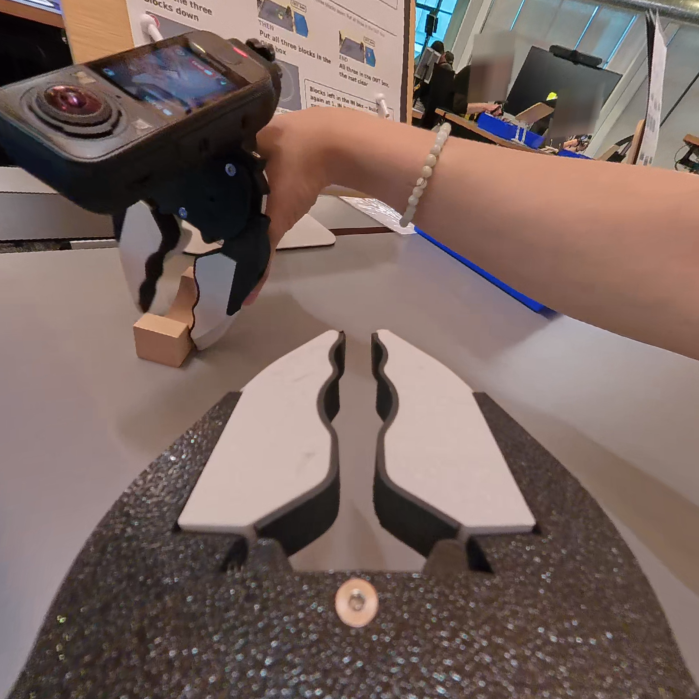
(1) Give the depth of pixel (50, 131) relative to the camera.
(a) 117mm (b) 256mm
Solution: a
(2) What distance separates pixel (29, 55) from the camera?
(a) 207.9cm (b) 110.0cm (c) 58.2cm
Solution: b
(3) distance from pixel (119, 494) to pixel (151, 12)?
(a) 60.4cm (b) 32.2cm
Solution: b
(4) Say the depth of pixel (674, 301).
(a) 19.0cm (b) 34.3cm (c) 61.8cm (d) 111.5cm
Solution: a
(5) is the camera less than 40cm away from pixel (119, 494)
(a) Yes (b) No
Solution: a
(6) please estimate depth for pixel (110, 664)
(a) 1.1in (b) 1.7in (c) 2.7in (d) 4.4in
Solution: b
